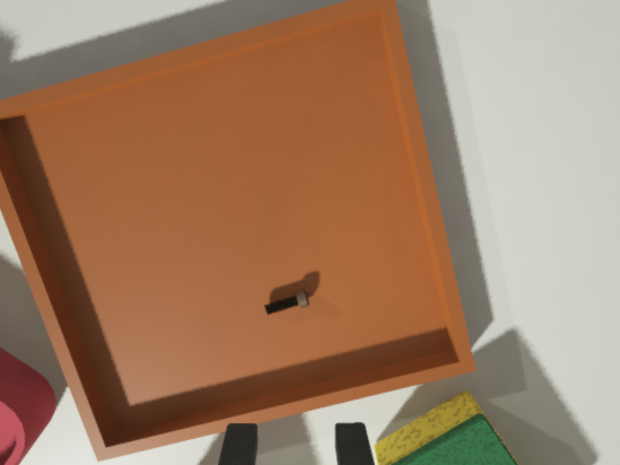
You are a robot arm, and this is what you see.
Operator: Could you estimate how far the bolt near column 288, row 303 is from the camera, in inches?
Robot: 11
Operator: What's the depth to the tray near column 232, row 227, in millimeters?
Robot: 267
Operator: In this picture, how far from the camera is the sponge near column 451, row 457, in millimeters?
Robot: 265
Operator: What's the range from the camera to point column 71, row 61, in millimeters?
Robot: 252
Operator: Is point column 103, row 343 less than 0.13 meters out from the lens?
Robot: no
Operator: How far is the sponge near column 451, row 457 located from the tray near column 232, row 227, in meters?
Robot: 0.16
